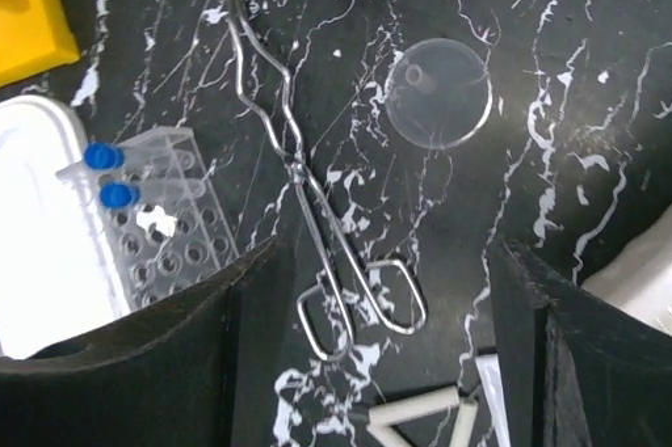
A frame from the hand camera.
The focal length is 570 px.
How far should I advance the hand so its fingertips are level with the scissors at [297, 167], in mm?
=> 148 millimeters
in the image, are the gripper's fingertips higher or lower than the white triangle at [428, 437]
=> Higher
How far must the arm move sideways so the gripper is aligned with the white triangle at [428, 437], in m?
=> Right by 0.014 meters
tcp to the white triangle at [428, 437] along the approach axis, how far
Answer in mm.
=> 20 millimeters
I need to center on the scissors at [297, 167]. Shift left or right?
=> Left
